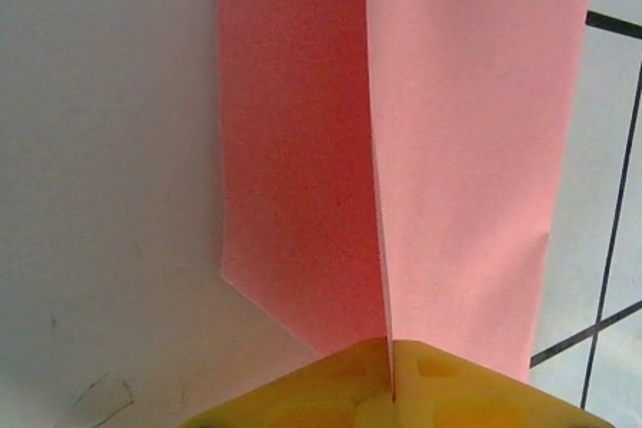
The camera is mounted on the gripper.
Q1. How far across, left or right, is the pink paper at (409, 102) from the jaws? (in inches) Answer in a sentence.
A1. Compared with the fingertips, the pink paper at (409, 102) sits off to the side by 0.2 in to the right.

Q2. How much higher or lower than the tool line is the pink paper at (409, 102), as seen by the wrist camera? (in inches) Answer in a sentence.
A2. Looking through the wrist camera, the vertical separation between the gripper's forward line and the pink paper at (409, 102) is 1.3 in up.

